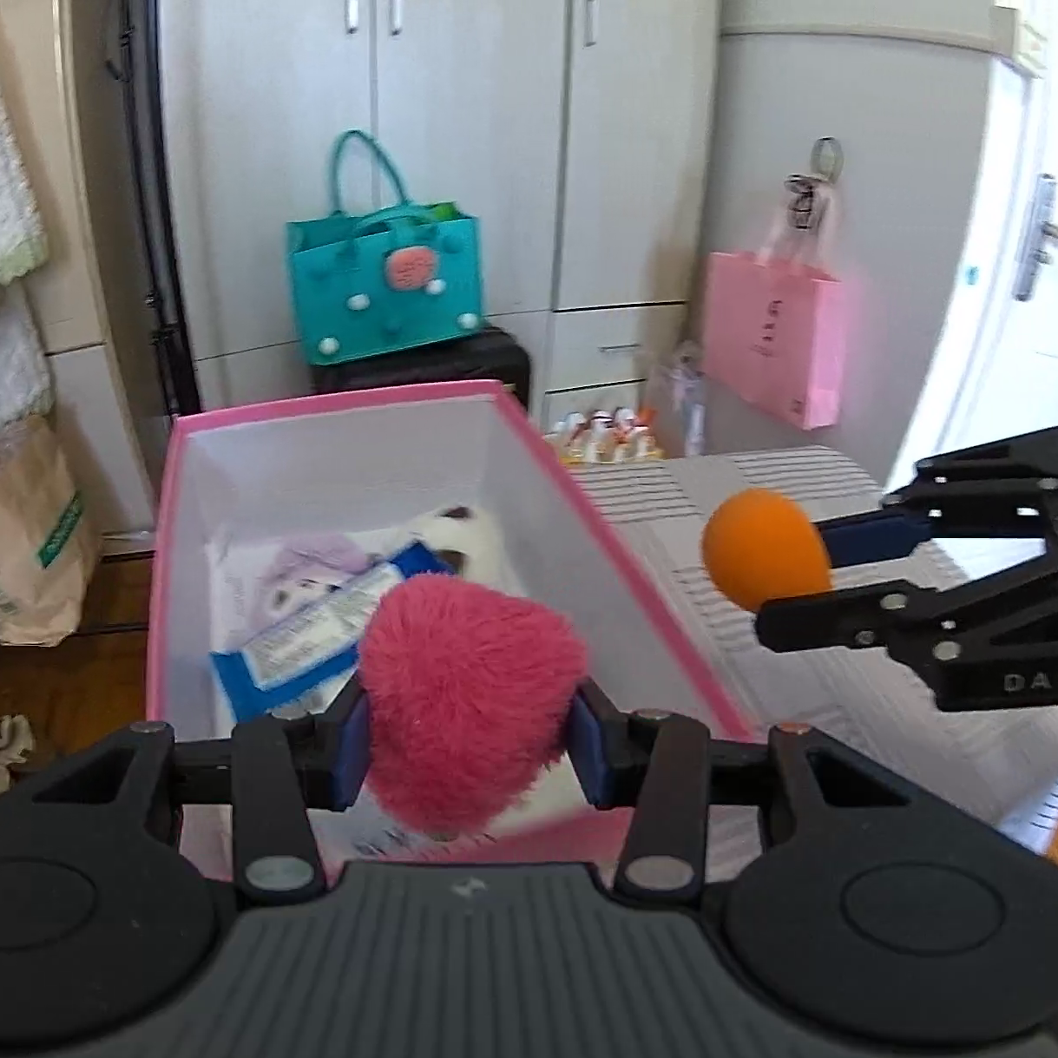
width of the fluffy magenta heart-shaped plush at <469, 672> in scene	46 millimeters.
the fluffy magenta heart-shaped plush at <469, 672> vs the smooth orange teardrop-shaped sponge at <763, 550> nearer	The fluffy magenta heart-shaped plush.
